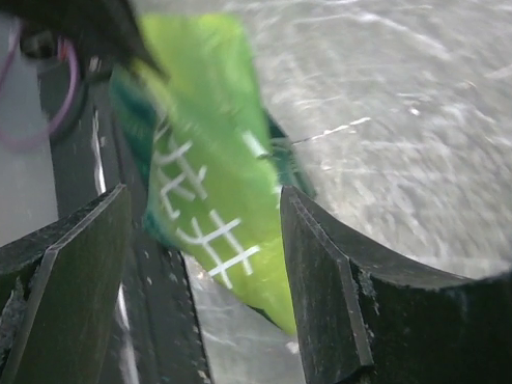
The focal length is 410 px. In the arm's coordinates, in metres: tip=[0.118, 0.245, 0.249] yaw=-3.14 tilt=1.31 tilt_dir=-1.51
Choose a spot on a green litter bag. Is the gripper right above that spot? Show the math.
Green litter bag: pixel (214, 157)
Spot straight below the gripper: (238, 236)
Gap right in the image ≈ -0.010 m
Gap up in the image ≈ 0.039 m
Image right, in the arm's axes = (cos(yaw), sin(yaw)) = (cos(-3.14), sin(-3.14)) = (-1.000, -0.002)
Image up, in the arm's axes = (-sin(yaw), cos(yaw)) = (0.002, -1.000)
Move = gap right · image right + gap up · image up = -0.010 · (-1.000, -0.002) + 0.039 · (0.002, -1.000) = (0.010, -0.039) m
Target = tip + move = (0.118, 0.245) + (0.010, -0.039) = (0.128, 0.206) m
Length of the move = √(0.010² + (-0.039)²) = 0.040 m
Lined up (within 0.02 m)? 0.040 ≥ 0.02, so no
